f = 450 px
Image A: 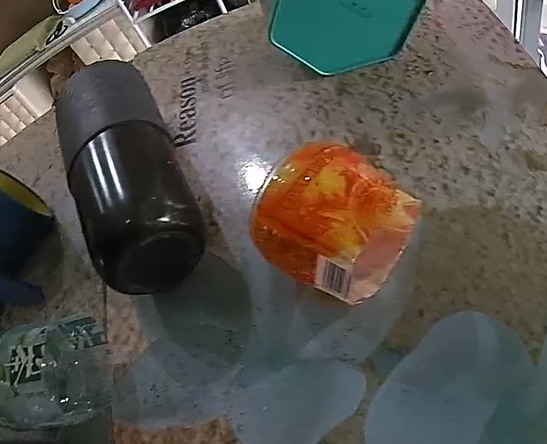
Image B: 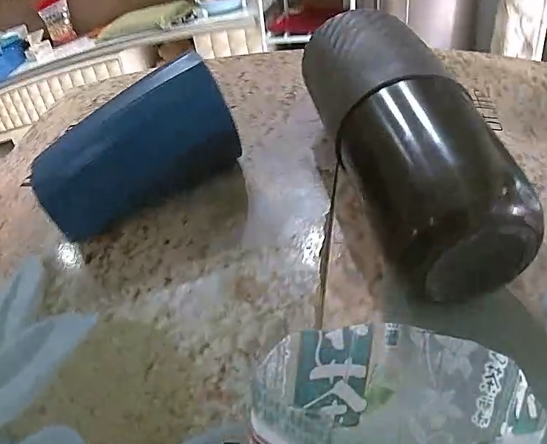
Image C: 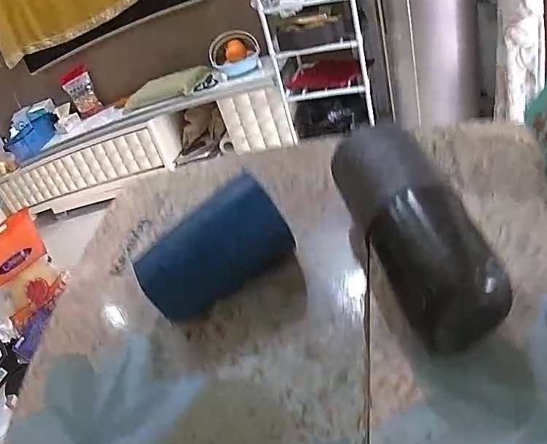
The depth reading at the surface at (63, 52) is 197.8 centimeters.
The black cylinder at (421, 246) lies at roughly 24.7 centimeters from the camera.
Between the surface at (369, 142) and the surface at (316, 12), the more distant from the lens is the surface at (316, 12).
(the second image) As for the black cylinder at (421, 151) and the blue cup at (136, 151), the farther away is the blue cup.
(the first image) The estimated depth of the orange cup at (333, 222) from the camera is 18.0 centimeters.
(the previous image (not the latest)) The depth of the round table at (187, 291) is 21.5 centimeters.
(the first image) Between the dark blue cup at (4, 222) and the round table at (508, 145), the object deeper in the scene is the dark blue cup.
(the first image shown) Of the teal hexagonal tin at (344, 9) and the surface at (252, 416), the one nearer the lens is the surface at (252, 416).
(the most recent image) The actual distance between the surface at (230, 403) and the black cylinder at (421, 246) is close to 15.8 centimeters.
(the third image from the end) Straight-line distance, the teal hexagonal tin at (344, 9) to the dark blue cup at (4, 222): 27.7 centimeters.
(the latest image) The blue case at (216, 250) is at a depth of 32.3 centimeters.
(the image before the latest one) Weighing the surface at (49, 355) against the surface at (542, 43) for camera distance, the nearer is the surface at (49, 355).
